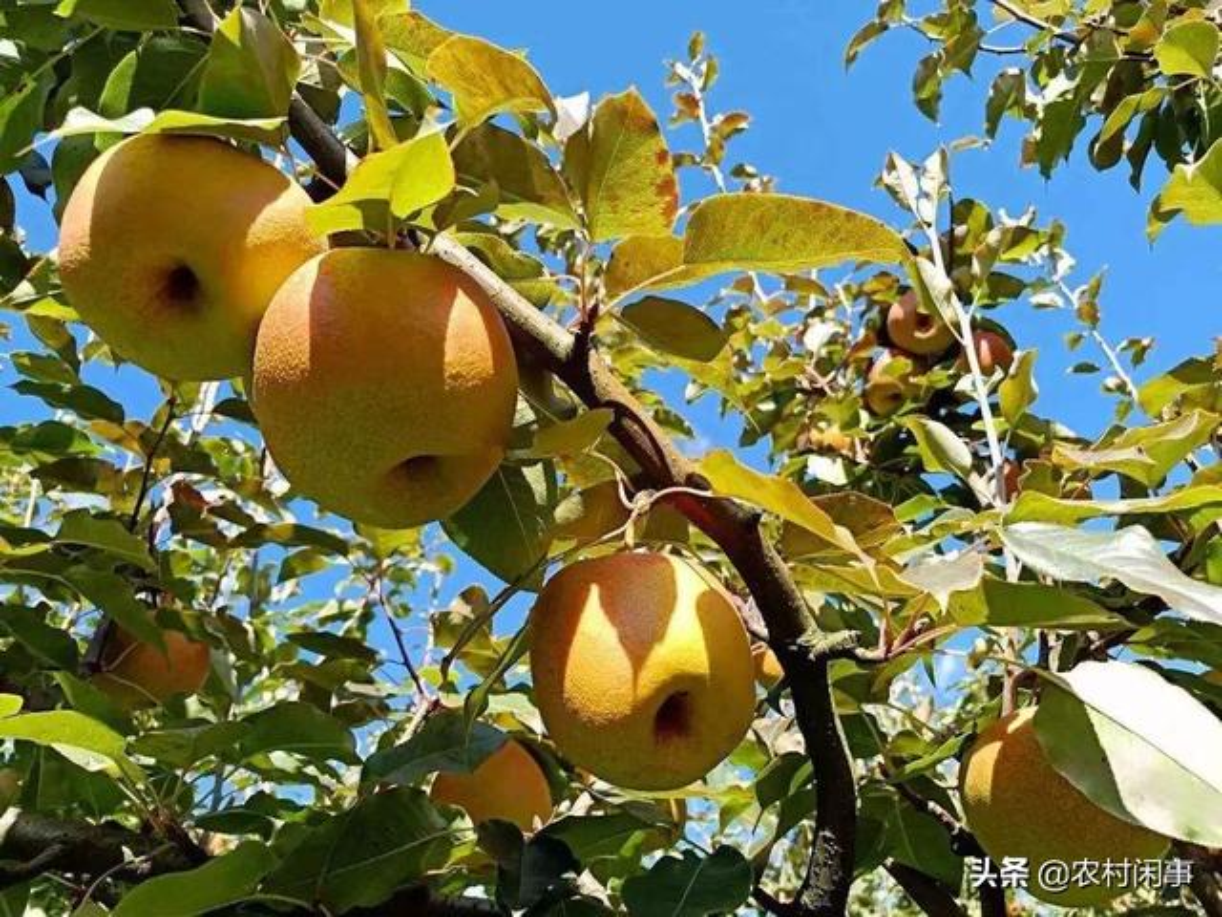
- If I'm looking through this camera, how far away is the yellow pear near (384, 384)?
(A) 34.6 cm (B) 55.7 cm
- (B) 55.7 cm
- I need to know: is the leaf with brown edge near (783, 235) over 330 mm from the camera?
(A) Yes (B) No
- (A) Yes
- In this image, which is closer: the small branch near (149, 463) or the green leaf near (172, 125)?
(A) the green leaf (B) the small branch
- (A) the green leaf
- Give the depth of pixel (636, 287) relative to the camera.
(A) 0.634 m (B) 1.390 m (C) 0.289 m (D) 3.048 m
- (A) 0.634 m
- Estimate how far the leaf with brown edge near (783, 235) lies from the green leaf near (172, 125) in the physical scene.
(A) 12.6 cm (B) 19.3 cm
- (B) 19.3 cm
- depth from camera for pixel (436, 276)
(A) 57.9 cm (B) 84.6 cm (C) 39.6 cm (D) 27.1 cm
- (A) 57.9 cm
